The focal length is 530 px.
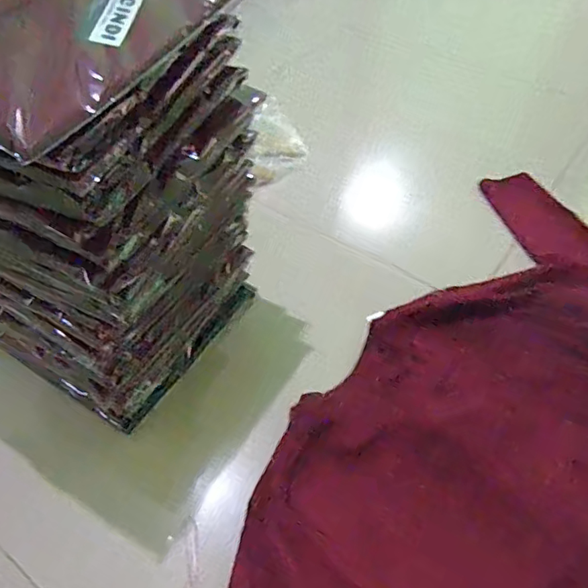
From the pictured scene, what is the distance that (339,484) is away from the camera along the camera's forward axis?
1.803ft

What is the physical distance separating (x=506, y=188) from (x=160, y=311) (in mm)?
614

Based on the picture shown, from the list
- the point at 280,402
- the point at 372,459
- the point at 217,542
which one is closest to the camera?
the point at 217,542

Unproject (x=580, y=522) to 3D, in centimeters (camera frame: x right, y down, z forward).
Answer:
(28.8, 23.4, 56.4)

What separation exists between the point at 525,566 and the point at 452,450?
0.12m

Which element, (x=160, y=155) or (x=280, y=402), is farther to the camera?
(x=280, y=402)

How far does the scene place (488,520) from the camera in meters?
0.55

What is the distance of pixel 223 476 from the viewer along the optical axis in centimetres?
56.1

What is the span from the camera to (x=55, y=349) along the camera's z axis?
1.841 ft

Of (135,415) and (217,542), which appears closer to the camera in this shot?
(217,542)

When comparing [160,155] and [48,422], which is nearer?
[160,155]

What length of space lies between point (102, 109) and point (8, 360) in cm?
39.9

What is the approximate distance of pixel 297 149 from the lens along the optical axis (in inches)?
36.46

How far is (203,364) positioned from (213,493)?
6.81 inches

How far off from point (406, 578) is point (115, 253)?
1.294 feet

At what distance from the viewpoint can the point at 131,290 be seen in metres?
0.47

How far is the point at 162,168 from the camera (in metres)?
0.46

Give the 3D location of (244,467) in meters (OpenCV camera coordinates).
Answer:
(-0.055, 0.189, 0.563)

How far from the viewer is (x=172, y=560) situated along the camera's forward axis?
0.52m

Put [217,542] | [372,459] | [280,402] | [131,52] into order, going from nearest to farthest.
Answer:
1. [131,52]
2. [217,542]
3. [372,459]
4. [280,402]

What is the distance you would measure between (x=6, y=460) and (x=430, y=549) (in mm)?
484

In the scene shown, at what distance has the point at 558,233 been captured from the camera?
0.83 metres

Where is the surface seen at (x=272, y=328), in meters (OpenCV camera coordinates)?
(-0.031, 0.047, 0.711)
